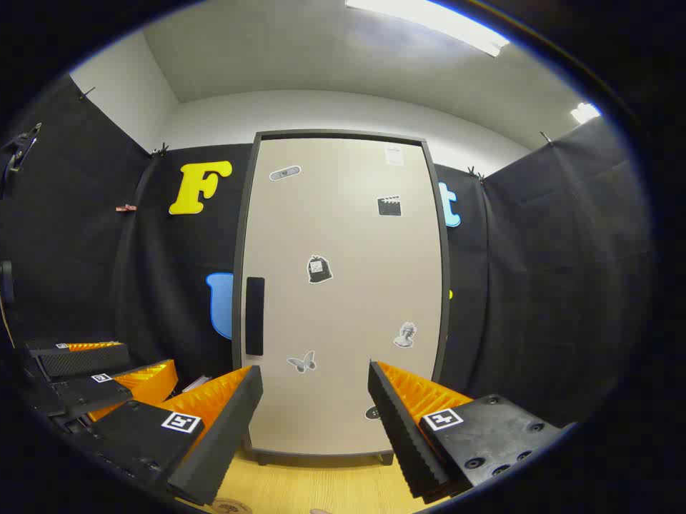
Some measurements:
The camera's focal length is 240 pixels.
> Estimate how far from the lens the closed door @ (344, 300) is. (Unit: meters) No need to be exact. Digits only.
0.36
> How far is the handle @ (255, 316) from where the picture was taken? (Unit: meters) No need to be exact. Digits only.
0.34
> Estimate, in the real 3D scene, the distance from the closed door @ (344, 300) to point (324, 288). (Unit: meters) No need to be exact. Digits only.
0.04
> What is the depth value of the cabinet @ (252, 214)? (Unit: meters) No need to be exact. Digits only.
0.38
> what depth is point (421, 180) at
(Unit: meters) No need to be exact. Digits only.
0.41
